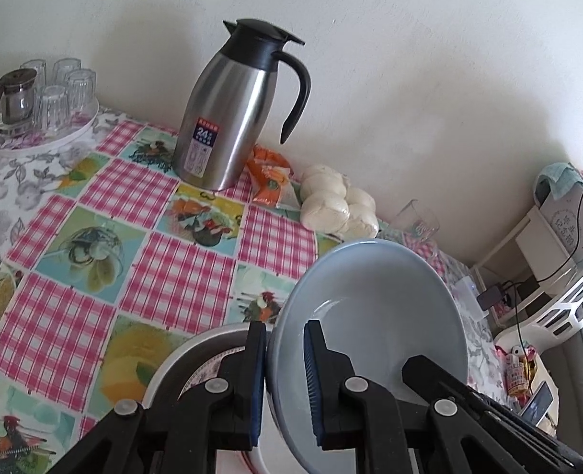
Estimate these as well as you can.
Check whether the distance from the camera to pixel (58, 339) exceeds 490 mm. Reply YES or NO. NO
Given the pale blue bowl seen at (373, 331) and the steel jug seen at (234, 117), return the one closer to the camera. Going with the pale blue bowl.
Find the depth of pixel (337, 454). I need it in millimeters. Close to 97 mm.
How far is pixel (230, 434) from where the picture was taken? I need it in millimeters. Around 62 mm.
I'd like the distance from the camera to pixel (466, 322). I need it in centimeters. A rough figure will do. That's 57 cm.
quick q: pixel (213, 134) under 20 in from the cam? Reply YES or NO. YES
